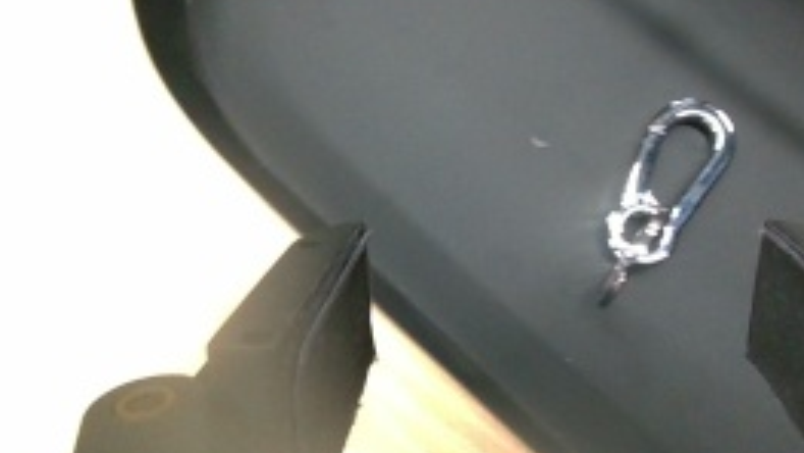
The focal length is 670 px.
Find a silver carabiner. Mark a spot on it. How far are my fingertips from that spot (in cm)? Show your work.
Where the fingertips would meet: pixel (555, 268), depth ≈ 11.2 cm
Silver carabiner: pixel (646, 224), depth ≈ 18.3 cm
Forward = object depth - fingertip depth = 18.3 - 11.2 = 7.1 cm
Right of the fingertips ≈ 3.0 cm
Down from the fingertips ≈ -0.8 cm
Distance = √(forward² + right² + down²) = √(7.1² + 3.0² + (-0.8)²) = 7.7 cm
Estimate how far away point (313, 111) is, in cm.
19.2
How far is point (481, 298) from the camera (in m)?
0.183
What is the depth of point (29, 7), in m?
0.199
